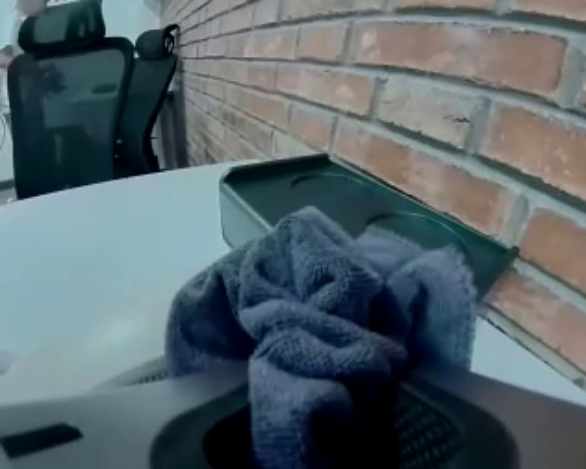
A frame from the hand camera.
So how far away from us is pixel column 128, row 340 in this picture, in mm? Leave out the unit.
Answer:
202
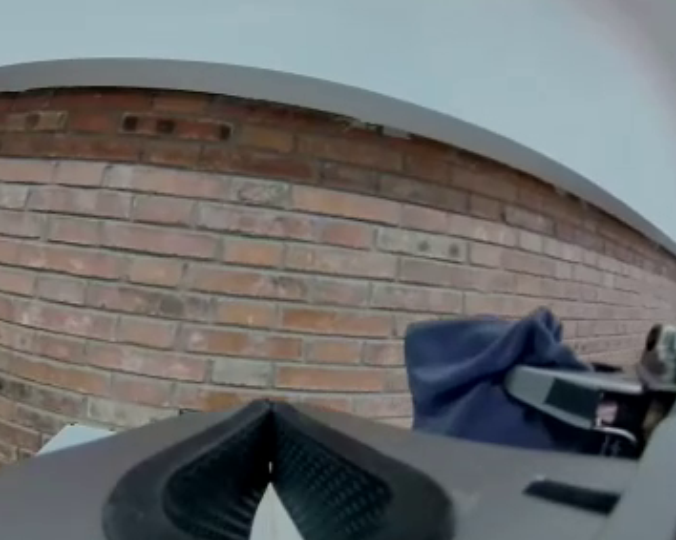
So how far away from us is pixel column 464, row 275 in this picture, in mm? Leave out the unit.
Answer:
679
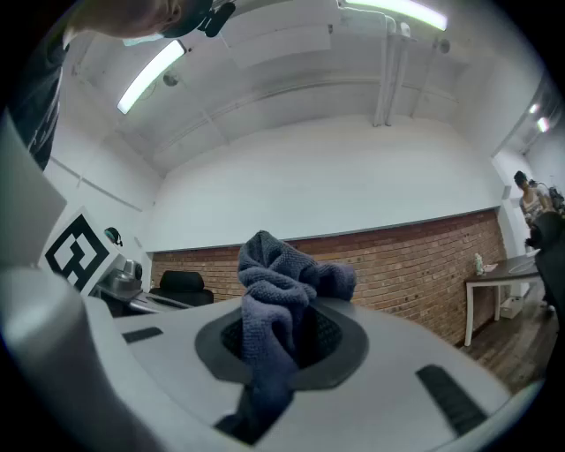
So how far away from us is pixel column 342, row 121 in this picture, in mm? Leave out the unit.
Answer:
1473
